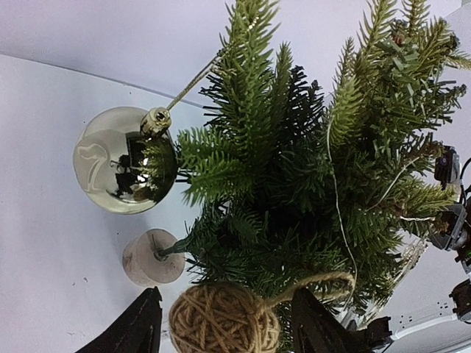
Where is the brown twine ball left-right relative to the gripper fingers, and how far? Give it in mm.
left: 5 mm

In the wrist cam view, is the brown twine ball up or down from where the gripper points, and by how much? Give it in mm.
down: 12 mm

